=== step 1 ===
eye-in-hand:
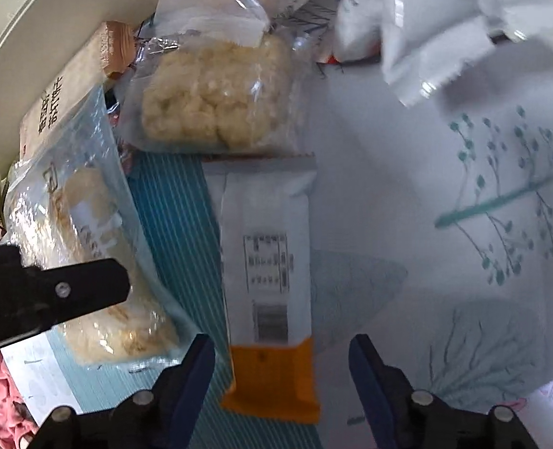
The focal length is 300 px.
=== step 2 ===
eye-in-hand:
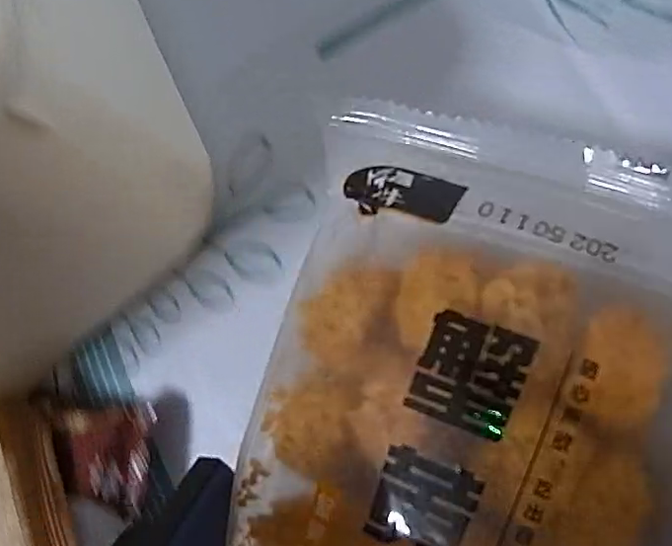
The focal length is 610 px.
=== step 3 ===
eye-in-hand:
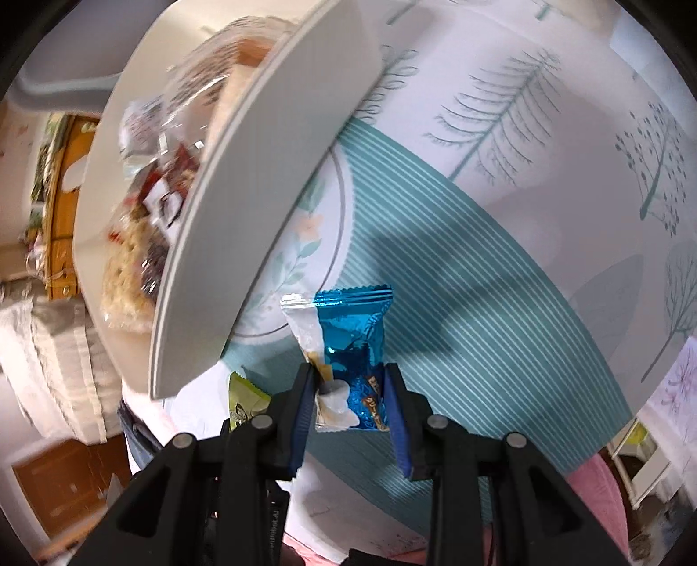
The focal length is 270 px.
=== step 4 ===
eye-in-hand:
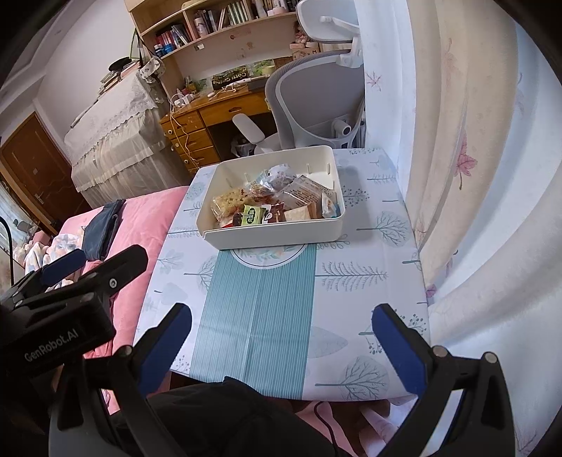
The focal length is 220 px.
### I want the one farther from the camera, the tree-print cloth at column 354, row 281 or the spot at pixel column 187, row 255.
spot at pixel column 187, row 255

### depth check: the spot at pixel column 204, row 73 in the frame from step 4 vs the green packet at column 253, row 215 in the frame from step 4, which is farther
spot at pixel column 204, row 73 in the frame from step 4

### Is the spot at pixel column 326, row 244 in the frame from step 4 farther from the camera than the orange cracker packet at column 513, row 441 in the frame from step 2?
yes

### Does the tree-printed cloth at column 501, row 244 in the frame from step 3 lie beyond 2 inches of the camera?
yes

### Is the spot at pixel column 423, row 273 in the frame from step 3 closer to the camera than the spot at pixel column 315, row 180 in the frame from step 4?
yes

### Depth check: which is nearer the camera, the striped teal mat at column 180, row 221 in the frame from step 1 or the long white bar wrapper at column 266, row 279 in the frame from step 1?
long white bar wrapper

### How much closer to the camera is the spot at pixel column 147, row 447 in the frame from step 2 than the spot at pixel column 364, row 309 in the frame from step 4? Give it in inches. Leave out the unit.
8.3

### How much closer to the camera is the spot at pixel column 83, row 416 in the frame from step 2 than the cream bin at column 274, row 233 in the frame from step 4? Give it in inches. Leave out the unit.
10.7

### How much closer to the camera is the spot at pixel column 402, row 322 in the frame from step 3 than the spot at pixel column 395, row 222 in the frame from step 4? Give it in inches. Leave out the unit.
11.3

